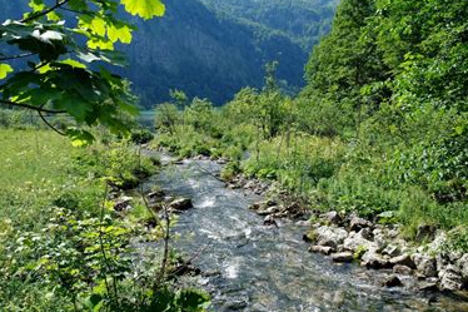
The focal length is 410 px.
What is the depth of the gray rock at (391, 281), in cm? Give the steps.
Edge pixels: (383, 283), (401, 281)
Physical size ≈ 37.7 cm
Size in the image = √((401 − 383)² + (283 − 281)²) = 18 px
Depth = focal length × physical size / size in the image = 410 × 37.7 / 18 = 858.7 cm
